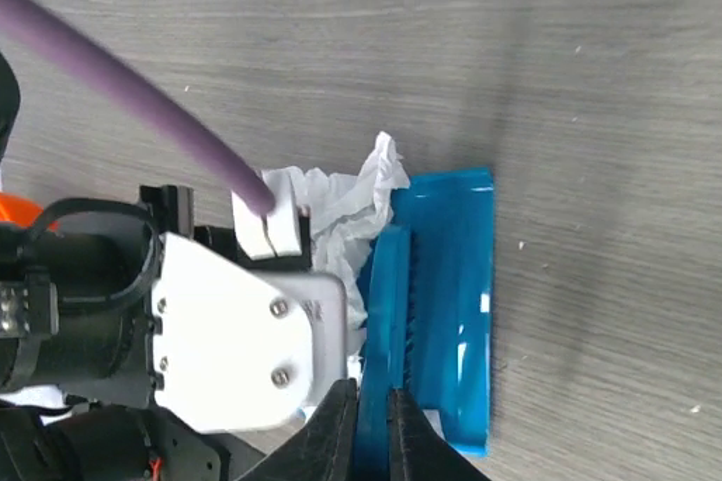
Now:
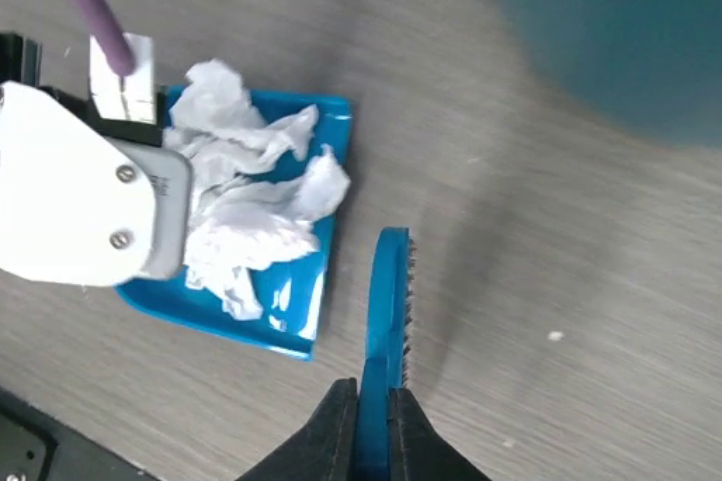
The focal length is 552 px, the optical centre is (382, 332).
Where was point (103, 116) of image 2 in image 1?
moved
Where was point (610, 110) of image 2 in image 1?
out of view
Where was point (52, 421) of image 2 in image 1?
[223, 433]
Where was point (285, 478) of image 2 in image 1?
on the gripper
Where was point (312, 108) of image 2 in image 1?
moved
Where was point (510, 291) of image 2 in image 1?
[660, 203]
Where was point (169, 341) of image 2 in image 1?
hidden
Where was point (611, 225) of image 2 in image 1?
out of view
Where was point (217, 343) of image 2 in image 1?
hidden
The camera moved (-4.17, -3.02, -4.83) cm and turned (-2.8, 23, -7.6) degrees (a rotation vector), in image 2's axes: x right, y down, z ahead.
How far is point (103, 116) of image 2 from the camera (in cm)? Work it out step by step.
In image 1: it moved, so can't triangulate
Depth ≈ 15.6 cm
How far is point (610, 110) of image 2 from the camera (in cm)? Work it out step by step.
In image 1: out of view, so can't triangulate
Depth ≈ 25.1 cm
